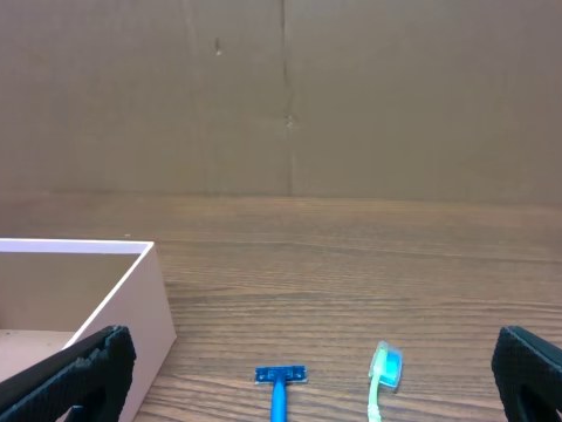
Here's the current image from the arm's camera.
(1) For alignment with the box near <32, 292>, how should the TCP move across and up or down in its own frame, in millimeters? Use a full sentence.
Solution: To line the gripper up with the box near <32, 292> in its own frame, it should move 254 mm left and 141 mm down.
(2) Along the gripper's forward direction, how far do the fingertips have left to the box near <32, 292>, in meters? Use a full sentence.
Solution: Projected onto the approach axis, the distance from the fingertips to the box near <32, 292> comes to 0.208 m.
